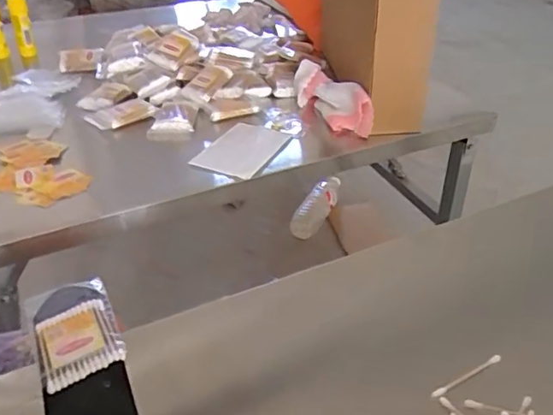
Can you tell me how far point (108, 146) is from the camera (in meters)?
0.791

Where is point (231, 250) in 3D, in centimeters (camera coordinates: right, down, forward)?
(-10.7, 10.0, 130.5)

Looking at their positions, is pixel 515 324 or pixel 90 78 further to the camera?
pixel 515 324

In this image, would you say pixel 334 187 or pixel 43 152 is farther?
pixel 334 187

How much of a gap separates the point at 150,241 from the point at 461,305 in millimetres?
1058

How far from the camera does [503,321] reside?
5.575 feet

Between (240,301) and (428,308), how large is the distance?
27.91 inches

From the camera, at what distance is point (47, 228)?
24.23 inches

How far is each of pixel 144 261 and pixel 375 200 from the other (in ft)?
1.945

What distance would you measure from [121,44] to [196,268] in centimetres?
52.9

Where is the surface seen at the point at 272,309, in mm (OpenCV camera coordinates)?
(-13, 380, 2062)

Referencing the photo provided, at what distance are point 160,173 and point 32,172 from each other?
158 millimetres

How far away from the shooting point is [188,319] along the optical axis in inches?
84.39

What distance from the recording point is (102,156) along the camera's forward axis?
748mm

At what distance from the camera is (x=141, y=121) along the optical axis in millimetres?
810

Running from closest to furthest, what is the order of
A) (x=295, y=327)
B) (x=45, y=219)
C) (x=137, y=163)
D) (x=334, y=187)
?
1. (x=45, y=219)
2. (x=137, y=163)
3. (x=334, y=187)
4. (x=295, y=327)

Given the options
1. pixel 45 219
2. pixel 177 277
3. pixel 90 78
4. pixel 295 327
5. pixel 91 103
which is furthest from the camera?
pixel 295 327

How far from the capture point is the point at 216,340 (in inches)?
83.88

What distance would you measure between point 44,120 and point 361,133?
1.526 ft

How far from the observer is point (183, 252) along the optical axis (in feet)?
4.118

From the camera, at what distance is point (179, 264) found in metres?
1.237

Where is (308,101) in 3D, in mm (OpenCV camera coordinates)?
(53, -172, 854)

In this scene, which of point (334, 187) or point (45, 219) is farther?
point (334, 187)
